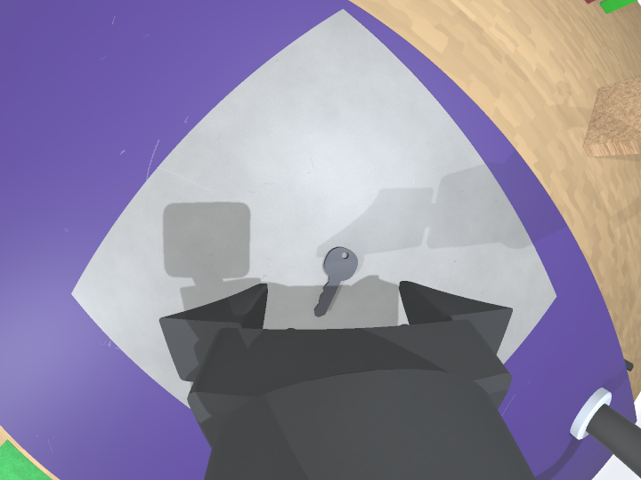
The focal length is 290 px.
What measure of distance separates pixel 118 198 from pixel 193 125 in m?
0.066

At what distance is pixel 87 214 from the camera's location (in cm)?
14.4

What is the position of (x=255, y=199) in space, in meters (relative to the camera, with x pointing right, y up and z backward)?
(-0.036, 0.023, -0.156)

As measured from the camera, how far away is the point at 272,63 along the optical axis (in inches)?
5.72

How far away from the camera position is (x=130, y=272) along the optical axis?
0.152 m

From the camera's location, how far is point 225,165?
0.151 metres

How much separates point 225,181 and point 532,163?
114.4 cm

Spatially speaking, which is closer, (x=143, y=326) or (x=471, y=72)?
(x=143, y=326)

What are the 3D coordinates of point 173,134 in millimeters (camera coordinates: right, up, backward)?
(-87, 62, -146)

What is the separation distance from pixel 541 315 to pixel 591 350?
161 mm

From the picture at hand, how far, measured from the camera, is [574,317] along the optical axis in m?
0.205

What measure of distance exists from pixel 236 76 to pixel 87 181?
119mm

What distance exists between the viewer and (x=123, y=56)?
0.132m

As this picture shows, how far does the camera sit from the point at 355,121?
0.511 ft

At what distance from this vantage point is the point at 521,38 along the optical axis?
0.782 metres

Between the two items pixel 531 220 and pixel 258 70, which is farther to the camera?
pixel 531 220

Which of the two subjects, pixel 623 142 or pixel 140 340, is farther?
pixel 623 142
